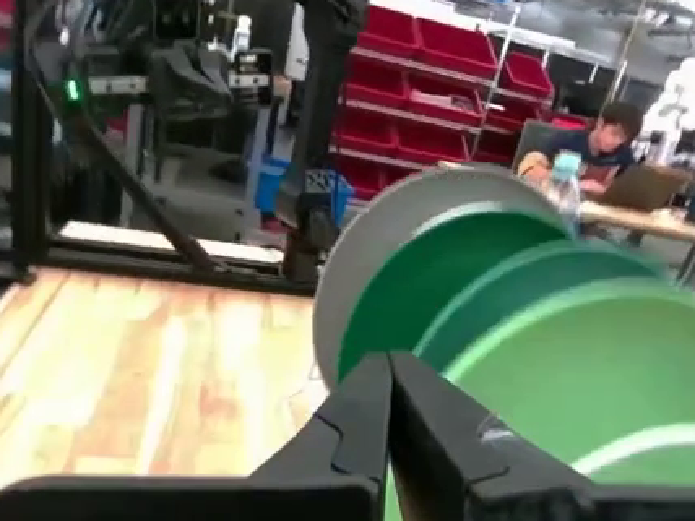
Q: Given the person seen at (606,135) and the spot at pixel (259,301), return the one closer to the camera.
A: The spot at pixel (259,301).
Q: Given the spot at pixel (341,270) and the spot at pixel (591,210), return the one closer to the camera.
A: The spot at pixel (341,270).
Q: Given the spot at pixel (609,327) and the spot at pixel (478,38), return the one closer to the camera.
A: The spot at pixel (609,327).
